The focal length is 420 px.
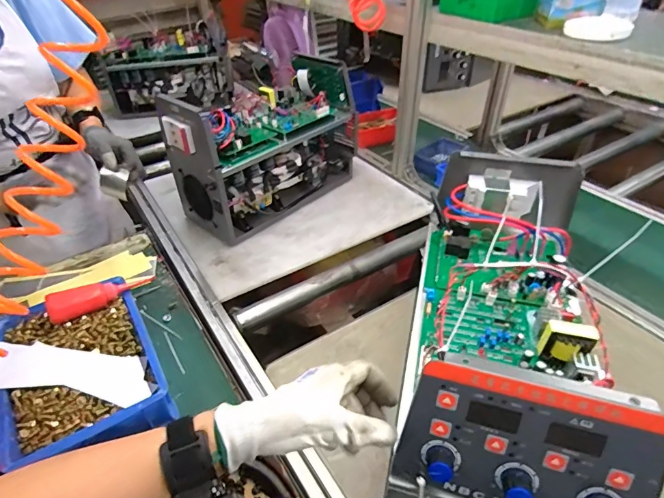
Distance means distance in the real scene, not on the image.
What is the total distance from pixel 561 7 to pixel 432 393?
2.545 ft

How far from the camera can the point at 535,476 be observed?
13.53 inches

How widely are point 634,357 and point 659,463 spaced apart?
0.453 metres

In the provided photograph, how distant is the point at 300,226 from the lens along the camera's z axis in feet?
3.312

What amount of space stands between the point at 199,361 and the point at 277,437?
41.0 cm

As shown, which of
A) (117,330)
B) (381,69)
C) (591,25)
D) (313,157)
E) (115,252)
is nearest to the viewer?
(117,330)

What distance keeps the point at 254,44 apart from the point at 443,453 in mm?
2179

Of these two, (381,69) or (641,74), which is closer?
(641,74)

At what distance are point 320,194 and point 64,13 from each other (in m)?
0.695

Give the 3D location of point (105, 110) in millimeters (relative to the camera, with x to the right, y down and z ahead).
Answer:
(-899, -547, 1662)

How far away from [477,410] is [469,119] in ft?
4.458

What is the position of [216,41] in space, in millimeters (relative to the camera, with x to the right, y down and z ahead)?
(-421, -755, 1557)

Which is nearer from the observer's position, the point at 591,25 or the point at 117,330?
the point at 117,330

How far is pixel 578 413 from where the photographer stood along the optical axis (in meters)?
0.320

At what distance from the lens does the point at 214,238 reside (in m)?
0.995

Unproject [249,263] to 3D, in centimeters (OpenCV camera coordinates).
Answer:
(-18.1, 3.3, 91.7)

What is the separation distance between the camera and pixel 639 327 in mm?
755

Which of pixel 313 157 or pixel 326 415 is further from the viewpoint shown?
pixel 313 157

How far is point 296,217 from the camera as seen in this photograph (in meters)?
1.039

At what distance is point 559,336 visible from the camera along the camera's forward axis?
434 mm

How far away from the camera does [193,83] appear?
1.619m

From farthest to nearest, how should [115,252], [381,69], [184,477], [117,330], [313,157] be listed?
1. [381,69]
2. [313,157]
3. [115,252]
4. [117,330]
5. [184,477]

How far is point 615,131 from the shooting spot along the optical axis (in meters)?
1.610
